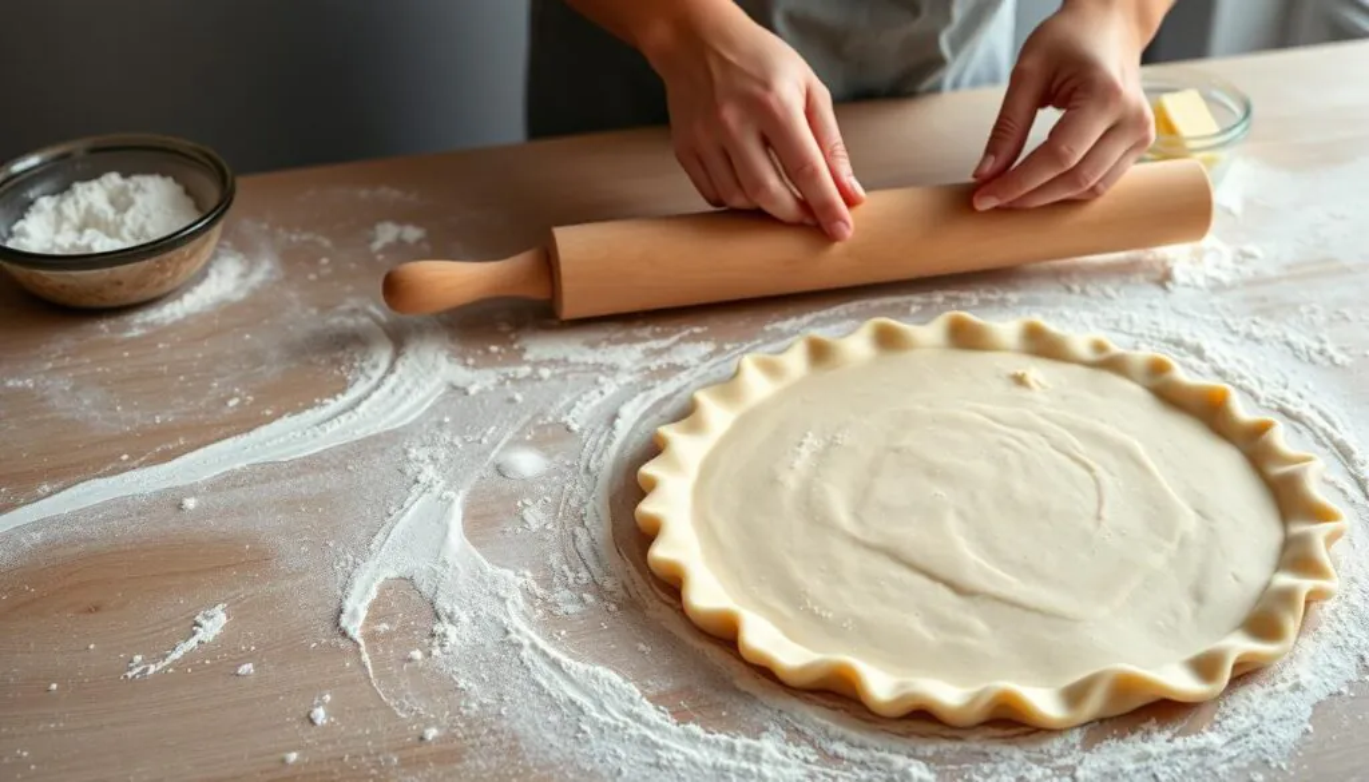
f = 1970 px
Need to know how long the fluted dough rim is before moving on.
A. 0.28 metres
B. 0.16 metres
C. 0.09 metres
A.
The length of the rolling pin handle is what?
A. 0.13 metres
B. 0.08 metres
B.
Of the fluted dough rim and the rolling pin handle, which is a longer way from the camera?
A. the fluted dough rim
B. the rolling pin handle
B.
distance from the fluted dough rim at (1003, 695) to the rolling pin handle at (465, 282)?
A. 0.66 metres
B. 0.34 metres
B.
